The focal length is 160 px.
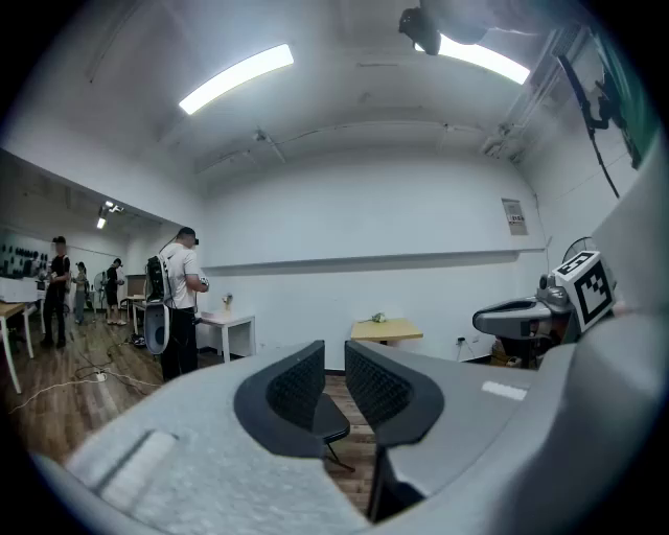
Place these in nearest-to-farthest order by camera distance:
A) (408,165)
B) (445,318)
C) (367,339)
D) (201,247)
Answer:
(367,339)
(445,318)
(408,165)
(201,247)

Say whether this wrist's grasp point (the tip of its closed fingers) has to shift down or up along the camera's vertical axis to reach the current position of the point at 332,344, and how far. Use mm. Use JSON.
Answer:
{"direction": "down", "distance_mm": 963}

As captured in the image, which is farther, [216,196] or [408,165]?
[216,196]

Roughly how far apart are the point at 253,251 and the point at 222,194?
1.481m

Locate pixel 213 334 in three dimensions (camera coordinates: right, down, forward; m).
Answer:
(-2.048, 1.233, 2.205)

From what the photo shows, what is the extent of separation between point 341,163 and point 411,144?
43.75 inches

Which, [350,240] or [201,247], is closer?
[350,240]

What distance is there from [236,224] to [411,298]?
274.0 centimetres

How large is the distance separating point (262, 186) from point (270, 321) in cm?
208.0

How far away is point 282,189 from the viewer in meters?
2.178

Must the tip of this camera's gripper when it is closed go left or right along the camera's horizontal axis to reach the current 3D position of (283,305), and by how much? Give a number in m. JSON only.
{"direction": "left", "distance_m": 0.672}

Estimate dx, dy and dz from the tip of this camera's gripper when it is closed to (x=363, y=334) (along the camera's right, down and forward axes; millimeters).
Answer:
(259, 569, 1181)

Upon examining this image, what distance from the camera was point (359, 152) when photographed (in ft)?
6.676

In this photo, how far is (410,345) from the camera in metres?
1.666

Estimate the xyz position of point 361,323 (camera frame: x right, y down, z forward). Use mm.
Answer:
(322, 676, 1697)

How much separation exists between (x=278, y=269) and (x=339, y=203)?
122.7 cm

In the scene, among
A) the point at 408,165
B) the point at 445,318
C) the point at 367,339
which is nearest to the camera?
the point at 367,339

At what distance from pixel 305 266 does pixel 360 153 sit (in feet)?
6.058

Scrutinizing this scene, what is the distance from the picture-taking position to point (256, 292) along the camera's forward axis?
2172 mm

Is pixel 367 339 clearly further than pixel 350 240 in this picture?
No

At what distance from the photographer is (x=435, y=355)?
1.576 metres

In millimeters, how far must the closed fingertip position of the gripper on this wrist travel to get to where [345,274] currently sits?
1859

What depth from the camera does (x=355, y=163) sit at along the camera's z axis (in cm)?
201.7

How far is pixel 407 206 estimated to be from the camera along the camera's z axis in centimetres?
181.4

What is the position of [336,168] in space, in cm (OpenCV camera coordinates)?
(5.0, -136.5, 206.2)

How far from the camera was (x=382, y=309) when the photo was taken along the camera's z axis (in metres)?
1.804

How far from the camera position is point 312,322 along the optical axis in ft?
6.387
